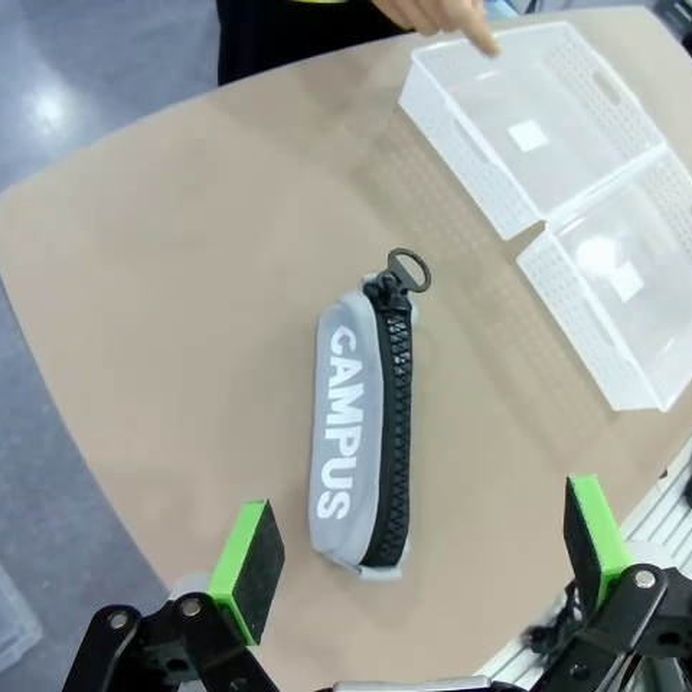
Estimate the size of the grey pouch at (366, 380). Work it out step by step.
Physical size: about 21.0 cm
Edge pixels: (350, 567), (376, 274)
Apparent size = sqrt((376 - 350)^2 + (567 - 274)^2) = 294 px
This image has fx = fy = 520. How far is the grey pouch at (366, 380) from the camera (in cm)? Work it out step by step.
Depth = focal length * physical size / apparent size = 520 * 21.0 / 294 = 37.1 cm
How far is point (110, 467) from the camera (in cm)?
36.2
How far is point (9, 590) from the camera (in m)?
0.986
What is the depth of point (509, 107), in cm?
57.5
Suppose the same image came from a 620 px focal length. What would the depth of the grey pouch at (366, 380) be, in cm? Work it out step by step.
Depth = focal length * physical size / apparent size = 620 * 21.0 / 294 = 44.3 cm
